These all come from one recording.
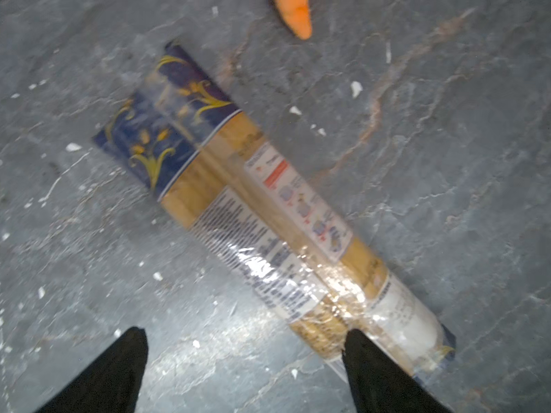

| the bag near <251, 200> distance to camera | 6 inches |
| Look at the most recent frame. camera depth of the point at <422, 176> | 8 inches |
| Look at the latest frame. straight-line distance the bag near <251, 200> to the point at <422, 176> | 5 inches |
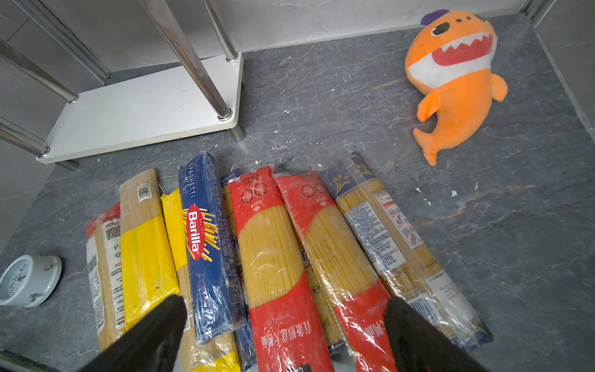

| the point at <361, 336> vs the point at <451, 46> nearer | The point at <361, 336> |
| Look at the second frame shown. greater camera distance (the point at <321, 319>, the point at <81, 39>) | The point at <81, 39> |
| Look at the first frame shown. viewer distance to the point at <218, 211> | 5 inches |
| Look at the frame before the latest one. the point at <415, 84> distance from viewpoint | 7 inches |
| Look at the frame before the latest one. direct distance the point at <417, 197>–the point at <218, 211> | 6 inches |
